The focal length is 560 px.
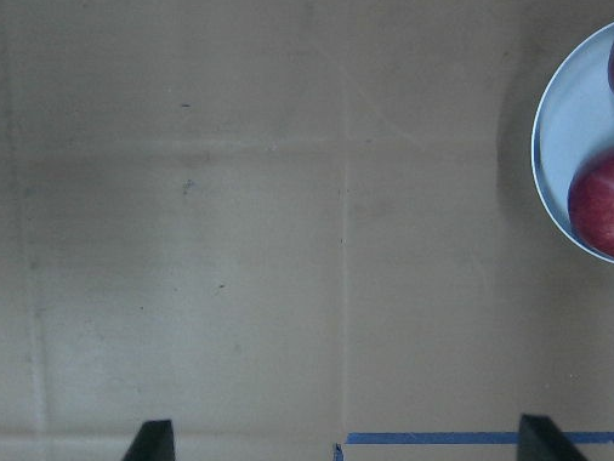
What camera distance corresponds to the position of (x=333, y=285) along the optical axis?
1.455 ft

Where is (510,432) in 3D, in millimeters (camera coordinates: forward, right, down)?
(460, 165, 165)

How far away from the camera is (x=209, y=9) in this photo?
41.3 centimetres

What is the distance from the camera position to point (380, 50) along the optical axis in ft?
1.368

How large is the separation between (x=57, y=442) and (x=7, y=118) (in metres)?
0.265

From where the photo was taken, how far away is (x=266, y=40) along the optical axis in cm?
41.6

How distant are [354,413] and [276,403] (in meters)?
0.065

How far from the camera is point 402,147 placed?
0.427 meters

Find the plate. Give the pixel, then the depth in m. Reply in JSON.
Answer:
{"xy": [560, 142], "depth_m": 0.420}

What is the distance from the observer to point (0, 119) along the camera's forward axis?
0.426 m

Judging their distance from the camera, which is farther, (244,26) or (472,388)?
(472,388)

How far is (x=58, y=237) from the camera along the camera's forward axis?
439 mm

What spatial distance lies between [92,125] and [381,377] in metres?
0.300

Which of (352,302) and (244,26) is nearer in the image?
(244,26)

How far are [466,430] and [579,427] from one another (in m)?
0.091

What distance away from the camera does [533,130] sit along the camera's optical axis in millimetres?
408

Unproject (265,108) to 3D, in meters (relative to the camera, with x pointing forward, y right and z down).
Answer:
(0.424, -0.032, -0.092)
